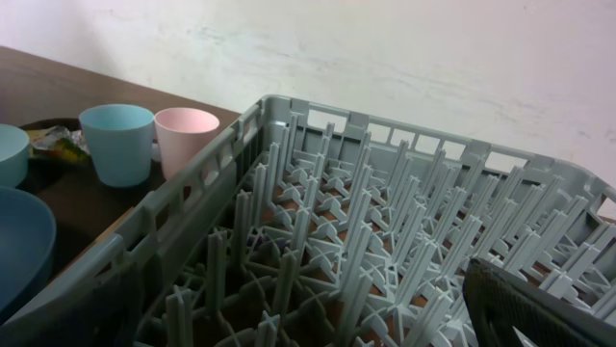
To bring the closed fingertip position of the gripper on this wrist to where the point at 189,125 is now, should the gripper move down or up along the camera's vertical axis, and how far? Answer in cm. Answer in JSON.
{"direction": "up", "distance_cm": 9.4}

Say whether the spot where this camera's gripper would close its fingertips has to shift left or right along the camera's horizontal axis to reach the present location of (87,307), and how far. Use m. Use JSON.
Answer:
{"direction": "left", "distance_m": 0.047}

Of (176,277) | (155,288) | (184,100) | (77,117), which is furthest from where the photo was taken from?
(184,100)

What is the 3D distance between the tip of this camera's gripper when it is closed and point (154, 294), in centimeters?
20.3

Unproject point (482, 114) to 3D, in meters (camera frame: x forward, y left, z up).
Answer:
(0.524, -0.300, 0.097)

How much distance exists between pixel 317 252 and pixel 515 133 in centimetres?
41.9

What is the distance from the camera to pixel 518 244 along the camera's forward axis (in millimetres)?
341

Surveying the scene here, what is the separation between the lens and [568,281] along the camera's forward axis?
1.023 feet

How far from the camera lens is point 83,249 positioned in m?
0.29

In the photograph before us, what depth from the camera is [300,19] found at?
1.784ft

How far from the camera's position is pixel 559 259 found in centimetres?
37.7

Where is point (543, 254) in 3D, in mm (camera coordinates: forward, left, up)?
(375, -289, -101)

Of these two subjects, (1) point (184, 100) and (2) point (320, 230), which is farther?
(1) point (184, 100)

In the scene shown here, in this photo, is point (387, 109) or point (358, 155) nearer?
point (358, 155)

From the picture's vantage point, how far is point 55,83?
2.069ft

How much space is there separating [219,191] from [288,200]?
97mm

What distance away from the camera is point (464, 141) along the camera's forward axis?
0.46 metres

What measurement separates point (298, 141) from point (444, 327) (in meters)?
0.34

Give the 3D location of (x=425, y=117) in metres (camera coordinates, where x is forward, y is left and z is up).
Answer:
(0.553, -0.214, 0.097)

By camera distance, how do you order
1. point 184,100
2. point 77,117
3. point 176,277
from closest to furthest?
point 176,277, point 77,117, point 184,100

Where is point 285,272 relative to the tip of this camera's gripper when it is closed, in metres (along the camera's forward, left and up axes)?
(0.175, 0.017, -0.052)

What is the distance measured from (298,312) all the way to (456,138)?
34.4cm

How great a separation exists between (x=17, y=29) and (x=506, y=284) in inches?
42.04

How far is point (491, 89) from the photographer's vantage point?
50.4 cm

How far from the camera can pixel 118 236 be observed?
0.632ft

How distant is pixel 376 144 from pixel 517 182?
205 millimetres

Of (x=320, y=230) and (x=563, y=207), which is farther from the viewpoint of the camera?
(x=563, y=207)
